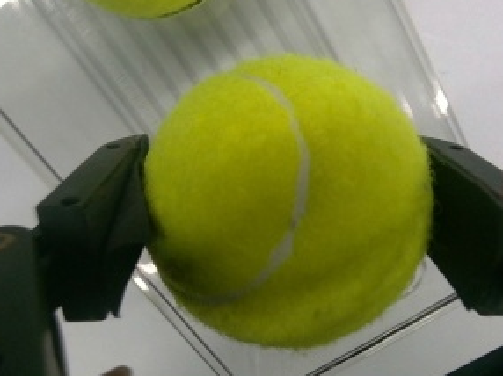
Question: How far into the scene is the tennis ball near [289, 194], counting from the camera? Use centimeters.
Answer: approximately 7.5 centimeters

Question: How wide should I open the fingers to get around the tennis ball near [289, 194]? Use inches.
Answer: approximately 2.5 inches

